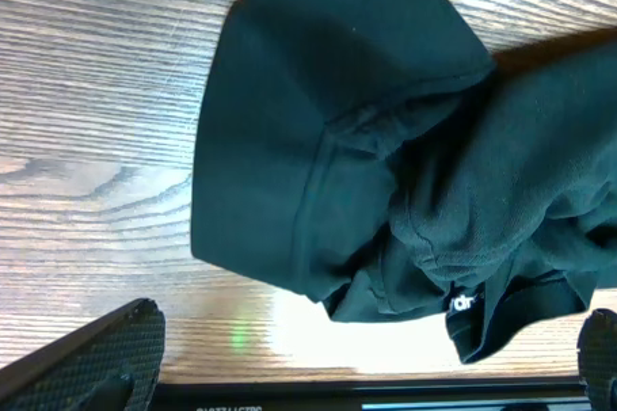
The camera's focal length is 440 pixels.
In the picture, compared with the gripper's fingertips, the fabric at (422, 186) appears higher.
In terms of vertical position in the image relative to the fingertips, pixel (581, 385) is further down.
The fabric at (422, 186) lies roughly 8 cm from the fingertips.
